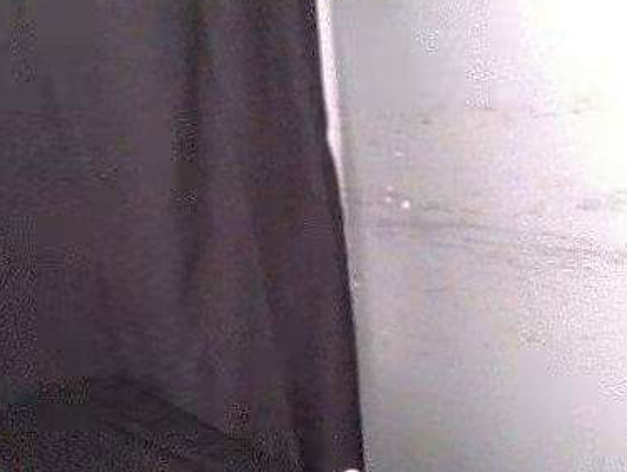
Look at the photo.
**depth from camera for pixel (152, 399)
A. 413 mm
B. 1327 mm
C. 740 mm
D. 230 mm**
C

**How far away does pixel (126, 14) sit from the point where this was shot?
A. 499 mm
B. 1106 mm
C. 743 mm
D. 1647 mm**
C

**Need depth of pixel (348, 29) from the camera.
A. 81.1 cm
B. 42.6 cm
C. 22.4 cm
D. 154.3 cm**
A

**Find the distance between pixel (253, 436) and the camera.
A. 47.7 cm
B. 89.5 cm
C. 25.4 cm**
B

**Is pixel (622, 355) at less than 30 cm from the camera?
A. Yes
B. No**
B

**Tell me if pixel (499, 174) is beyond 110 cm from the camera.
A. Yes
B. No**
B

